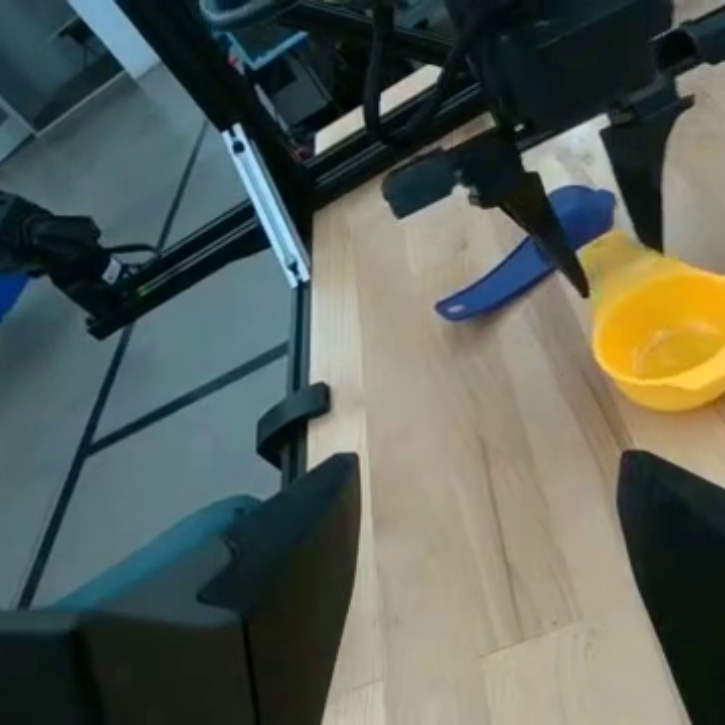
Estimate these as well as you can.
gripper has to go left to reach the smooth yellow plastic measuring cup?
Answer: No
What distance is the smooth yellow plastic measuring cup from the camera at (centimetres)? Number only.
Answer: 31.3
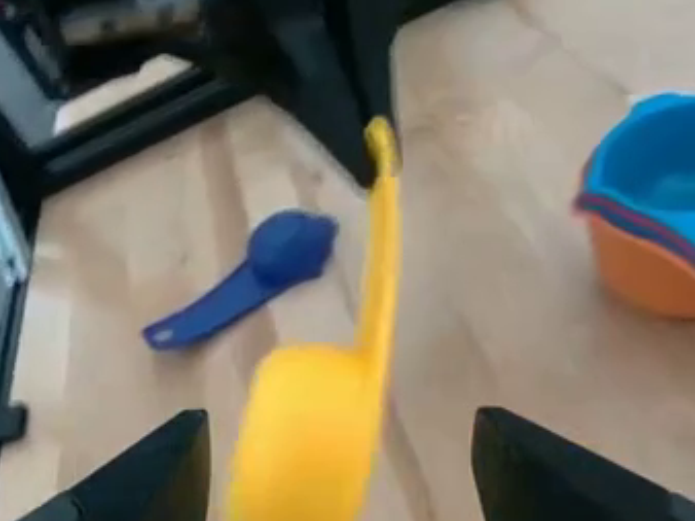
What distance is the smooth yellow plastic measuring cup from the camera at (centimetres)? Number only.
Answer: 15.7
